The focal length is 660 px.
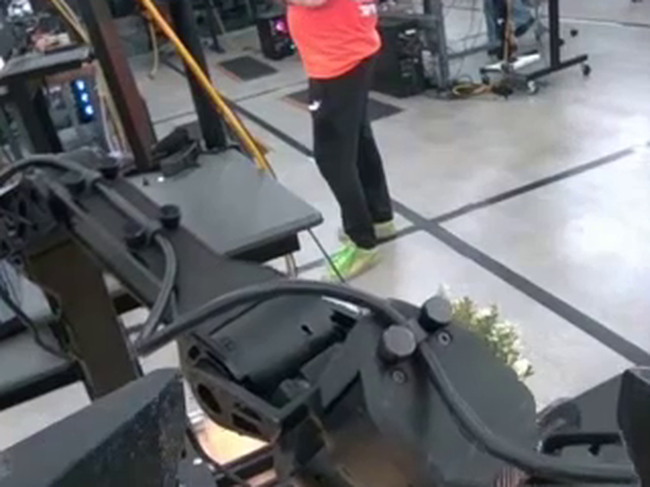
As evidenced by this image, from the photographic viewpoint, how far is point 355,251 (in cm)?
306.4

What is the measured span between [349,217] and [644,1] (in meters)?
4.893

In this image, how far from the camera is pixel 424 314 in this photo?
26.4 cm

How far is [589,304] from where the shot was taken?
246.4 cm

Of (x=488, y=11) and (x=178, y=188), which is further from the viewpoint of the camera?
(x=488, y=11)

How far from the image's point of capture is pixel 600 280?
2592 mm

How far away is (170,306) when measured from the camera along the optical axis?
0.346m

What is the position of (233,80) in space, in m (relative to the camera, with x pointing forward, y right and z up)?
(5.790, -0.778, 1.394)

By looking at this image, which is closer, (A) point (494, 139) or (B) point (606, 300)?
(B) point (606, 300)

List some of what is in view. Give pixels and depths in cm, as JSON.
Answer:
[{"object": "person", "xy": [337, 49], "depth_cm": 258.0}]

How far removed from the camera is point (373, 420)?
0.245 meters

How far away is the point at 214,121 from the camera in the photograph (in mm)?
1462

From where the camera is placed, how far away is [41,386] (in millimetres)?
949

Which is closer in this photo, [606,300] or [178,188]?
[178,188]

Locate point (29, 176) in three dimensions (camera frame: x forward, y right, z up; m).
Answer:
(0.438, -0.191, 0.043)

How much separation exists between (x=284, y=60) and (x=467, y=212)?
332.8 centimetres

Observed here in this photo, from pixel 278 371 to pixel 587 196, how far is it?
328.6 cm

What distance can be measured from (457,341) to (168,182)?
1165mm
